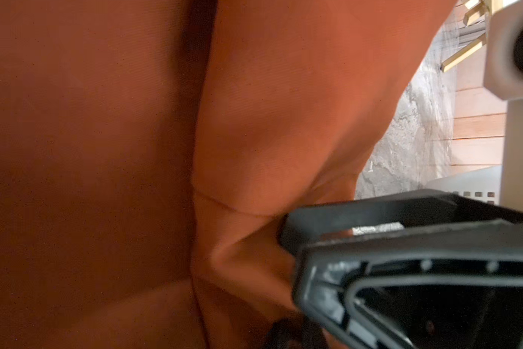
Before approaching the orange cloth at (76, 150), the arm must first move 5 cm left and 7 cm up.
